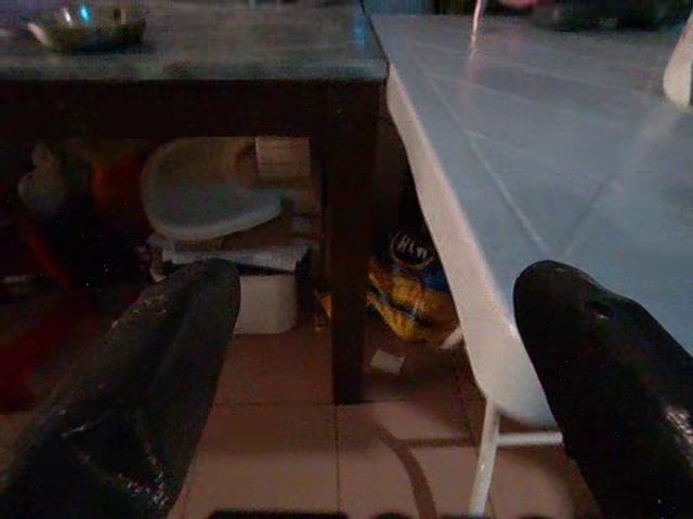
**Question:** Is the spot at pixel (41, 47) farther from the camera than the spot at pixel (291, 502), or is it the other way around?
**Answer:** spot at pixel (291, 502)

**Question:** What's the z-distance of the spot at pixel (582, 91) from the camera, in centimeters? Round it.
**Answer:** 42

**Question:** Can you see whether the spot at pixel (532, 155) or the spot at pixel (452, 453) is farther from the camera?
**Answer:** spot at pixel (452, 453)

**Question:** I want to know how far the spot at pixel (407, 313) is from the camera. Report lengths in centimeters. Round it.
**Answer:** 89

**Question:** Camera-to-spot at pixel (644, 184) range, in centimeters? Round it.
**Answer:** 27

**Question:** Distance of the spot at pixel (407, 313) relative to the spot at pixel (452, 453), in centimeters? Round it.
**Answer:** 28

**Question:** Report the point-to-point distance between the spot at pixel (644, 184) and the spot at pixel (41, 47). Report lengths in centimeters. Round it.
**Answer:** 62

